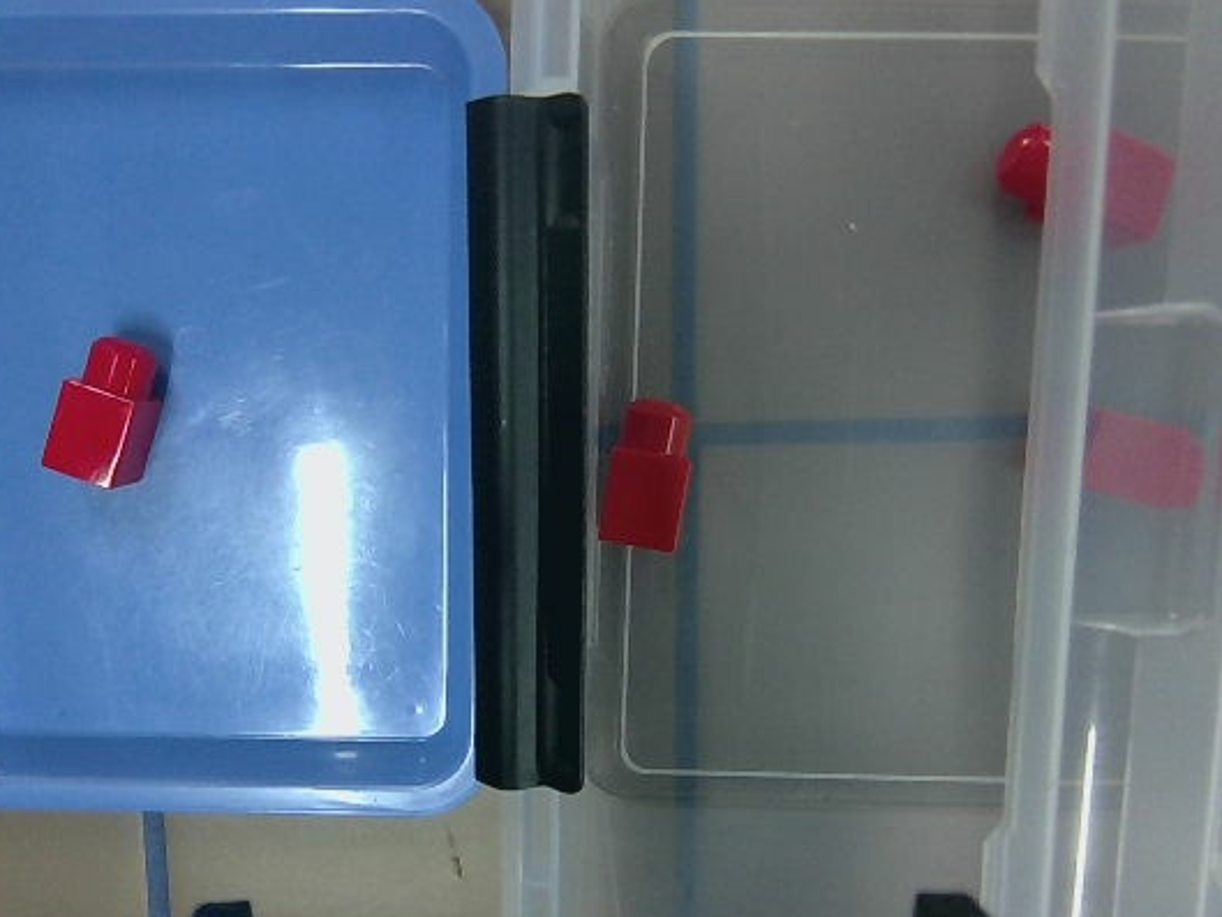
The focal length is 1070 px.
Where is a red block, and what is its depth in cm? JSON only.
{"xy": [105, 421], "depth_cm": 42.3}
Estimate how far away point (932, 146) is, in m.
0.424
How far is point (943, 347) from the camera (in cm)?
43.6
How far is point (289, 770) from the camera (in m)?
0.460
